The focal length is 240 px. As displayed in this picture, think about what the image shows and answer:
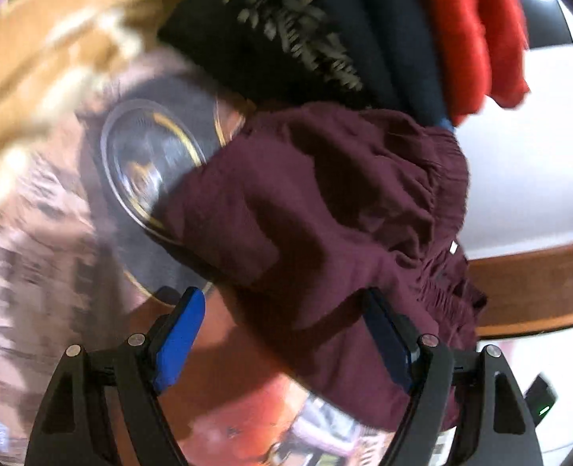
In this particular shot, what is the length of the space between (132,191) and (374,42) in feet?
0.572

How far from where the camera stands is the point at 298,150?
0.428 feet

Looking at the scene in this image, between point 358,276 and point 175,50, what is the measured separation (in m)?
0.209

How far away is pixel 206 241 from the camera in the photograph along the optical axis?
114mm

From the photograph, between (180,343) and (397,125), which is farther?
(397,125)

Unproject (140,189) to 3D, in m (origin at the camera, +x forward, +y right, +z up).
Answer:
(0.126, -0.087, 0.026)

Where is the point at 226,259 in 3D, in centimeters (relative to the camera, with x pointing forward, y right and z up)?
(11.7, -2.9, -1.3)

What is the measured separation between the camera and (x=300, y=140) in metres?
0.130

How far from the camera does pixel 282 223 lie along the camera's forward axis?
114 millimetres

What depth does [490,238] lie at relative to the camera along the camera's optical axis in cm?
164.8

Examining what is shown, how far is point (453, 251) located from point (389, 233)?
0.867 ft

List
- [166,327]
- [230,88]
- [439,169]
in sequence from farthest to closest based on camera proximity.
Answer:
[230,88] > [439,169] > [166,327]

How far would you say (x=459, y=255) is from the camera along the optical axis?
314 millimetres

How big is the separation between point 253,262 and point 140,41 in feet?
0.570

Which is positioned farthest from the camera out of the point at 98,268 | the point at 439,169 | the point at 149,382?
the point at 439,169

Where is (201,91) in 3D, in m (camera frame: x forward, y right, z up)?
(0.153, -0.064, 0.106)

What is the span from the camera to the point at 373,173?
119 mm

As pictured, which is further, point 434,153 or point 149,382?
point 434,153

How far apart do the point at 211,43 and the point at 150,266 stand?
0.553 feet

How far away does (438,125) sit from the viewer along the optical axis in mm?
147

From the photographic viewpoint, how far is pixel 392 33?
9.6 centimetres

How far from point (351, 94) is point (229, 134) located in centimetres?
9.9

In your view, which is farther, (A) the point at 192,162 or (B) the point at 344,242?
(A) the point at 192,162
